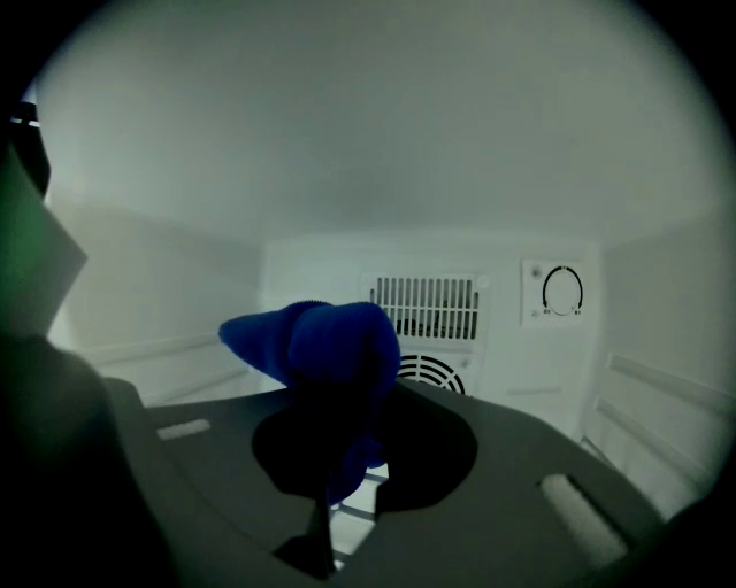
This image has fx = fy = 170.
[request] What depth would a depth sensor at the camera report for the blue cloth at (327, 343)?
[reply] 7.1 cm
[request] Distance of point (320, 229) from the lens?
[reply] 14.1 cm
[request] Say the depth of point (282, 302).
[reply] 16.9 cm
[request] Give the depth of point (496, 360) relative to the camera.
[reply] 11.6 cm
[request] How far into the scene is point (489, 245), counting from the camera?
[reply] 11.6 cm
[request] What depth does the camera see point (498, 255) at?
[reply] 11.5 cm
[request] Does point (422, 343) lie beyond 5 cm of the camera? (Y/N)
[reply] Y
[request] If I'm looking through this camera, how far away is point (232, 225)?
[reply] 11.9 cm
